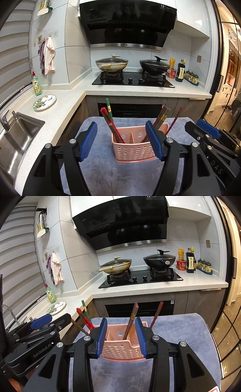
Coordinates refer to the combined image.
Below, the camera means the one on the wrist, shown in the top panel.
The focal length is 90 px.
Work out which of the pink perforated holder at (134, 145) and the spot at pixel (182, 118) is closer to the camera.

The pink perforated holder at (134, 145)

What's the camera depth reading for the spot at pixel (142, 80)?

Roughly 34 inches

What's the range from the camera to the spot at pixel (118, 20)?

Roughly 25 inches

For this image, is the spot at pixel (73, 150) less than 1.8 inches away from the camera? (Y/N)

N

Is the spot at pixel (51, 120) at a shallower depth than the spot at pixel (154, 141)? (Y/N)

N

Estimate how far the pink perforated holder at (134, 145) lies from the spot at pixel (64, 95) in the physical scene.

Roughly 24 inches

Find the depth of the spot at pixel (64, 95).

Roughly 24 inches

